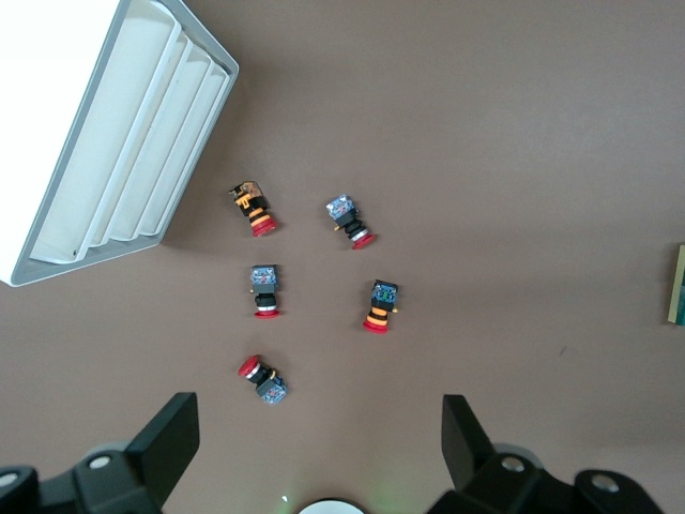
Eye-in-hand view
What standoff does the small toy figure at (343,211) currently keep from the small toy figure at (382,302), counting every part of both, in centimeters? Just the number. 5.2
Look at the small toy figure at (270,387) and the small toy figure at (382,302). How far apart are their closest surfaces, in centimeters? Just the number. 15.7
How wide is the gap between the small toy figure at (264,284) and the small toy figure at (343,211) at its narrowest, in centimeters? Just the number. 10.7
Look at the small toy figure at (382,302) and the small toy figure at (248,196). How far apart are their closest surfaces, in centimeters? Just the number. 16.5
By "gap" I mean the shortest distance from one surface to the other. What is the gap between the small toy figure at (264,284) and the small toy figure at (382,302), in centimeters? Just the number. 12.5
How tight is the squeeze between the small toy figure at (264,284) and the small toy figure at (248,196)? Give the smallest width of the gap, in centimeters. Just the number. 4.4
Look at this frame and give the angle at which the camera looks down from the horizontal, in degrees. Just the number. 81
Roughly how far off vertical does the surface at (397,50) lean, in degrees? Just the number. 90
